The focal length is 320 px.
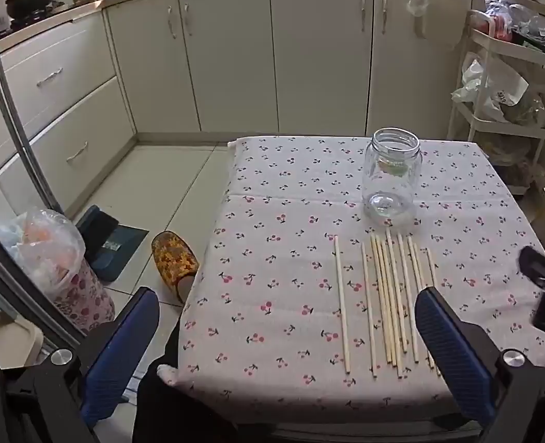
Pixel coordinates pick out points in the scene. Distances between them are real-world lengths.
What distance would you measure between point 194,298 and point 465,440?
27.33 inches

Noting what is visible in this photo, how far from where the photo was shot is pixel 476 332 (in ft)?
0.257

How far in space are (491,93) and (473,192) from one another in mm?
579

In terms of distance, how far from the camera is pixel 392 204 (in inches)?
17.43

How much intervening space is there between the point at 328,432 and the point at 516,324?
1.606 feet

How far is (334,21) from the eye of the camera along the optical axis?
3.181 ft

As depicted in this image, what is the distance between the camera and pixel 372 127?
1244mm

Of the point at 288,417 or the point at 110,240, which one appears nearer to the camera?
the point at 288,417

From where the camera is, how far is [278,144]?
0.629 meters

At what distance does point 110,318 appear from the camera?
824 millimetres

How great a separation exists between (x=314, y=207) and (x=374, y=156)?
0.127m

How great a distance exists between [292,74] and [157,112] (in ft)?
2.229

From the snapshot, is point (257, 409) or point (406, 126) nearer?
point (257, 409)

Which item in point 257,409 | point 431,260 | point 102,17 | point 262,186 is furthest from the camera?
point 102,17

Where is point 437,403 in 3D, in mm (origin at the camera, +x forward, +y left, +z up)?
(266, -172, -198)

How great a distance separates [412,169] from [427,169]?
0.570 ft

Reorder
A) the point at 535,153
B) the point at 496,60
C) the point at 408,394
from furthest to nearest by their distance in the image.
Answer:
the point at 535,153 > the point at 496,60 > the point at 408,394

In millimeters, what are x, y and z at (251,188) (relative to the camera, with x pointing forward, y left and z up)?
(532, 35, 55)

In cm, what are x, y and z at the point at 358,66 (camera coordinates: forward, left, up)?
(107.1, -32.1, 58.3)

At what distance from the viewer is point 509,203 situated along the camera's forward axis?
0.450m

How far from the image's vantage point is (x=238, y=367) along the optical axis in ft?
1.016

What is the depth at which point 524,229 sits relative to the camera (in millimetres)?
404

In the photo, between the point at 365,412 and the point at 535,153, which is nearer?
the point at 365,412
